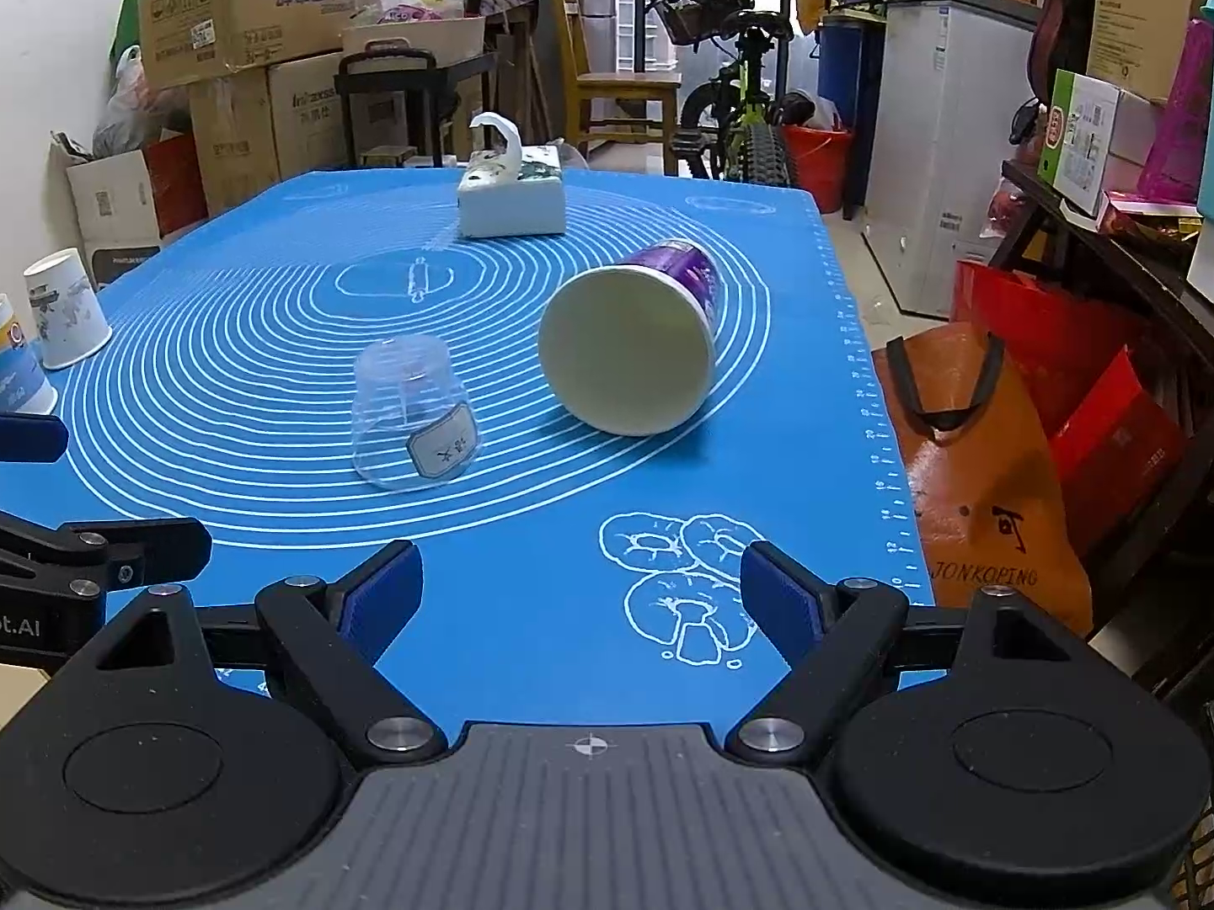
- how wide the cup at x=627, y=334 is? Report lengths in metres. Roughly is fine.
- Looks like 0.08 m.
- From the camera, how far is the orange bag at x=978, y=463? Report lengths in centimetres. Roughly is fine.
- Maybe 58 cm.
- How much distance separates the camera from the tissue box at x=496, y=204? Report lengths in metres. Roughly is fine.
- That's 0.51 m.
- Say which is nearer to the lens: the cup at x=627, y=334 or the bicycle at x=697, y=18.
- The nearer one is the cup.
